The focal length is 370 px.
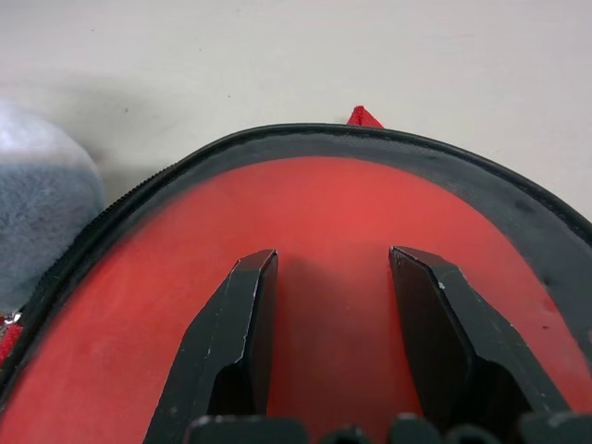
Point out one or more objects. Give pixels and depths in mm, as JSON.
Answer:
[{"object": "table tennis paddle", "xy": [333, 198], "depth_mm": 120}]

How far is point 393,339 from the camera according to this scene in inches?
3.61

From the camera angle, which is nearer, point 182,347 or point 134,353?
point 182,347

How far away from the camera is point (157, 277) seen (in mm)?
106

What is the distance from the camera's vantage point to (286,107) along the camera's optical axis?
177mm

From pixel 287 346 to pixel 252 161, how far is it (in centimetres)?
6.9

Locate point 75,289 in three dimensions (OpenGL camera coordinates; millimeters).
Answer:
(-62, -20, -104)

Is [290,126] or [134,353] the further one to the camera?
[290,126]

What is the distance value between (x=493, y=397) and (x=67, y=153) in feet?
0.421

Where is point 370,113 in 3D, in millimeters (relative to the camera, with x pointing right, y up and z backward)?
(37, 50, -169)

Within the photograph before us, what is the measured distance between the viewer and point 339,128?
140mm

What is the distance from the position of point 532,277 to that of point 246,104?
14.2 cm

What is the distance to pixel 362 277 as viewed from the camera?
103mm

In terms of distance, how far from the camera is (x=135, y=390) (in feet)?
0.289

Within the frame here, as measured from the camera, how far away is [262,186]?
0.124 m

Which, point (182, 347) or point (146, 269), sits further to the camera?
point (146, 269)

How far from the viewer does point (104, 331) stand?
97mm

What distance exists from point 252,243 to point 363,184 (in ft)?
0.141
